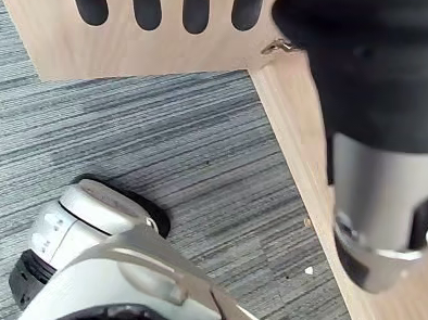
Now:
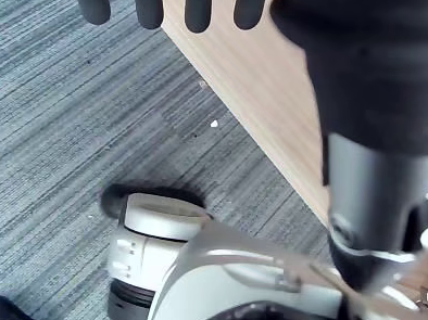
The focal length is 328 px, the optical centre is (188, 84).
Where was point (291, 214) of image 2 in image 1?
out of view
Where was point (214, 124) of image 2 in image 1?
[309, 270]
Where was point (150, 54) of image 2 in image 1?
[264, 173]
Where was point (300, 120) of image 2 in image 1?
[404, 303]
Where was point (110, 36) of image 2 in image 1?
[233, 143]
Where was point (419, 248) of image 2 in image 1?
on the gripper
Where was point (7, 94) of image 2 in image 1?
[130, 171]
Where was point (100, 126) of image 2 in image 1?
[201, 233]
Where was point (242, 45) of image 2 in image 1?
hidden
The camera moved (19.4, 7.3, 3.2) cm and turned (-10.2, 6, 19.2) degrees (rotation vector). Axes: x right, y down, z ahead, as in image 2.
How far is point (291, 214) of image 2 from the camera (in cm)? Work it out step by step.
Match in image 1: out of view, so can't triangulate
Estimated depth ≈ 67.0 cm
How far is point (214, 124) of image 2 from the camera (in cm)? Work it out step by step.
Match in image 1: (309, 270)
Lens distortion: small
Corrected for the turn = (309, 270) rotated by (10.2, -6, -19.2) degrees = (304, 157)
Parallax in x = 304 − 214 = 90 px
Pixels from centre = 304 − 188 = 116 px
Depth = (focal length × move right − pixels from centre × move ahead) / parallax = (328 × 19.4 − 116 × 3.2) / 90 = (6363.2 − 371.2) / 90 = 5992 / 90 = 66.6 cm
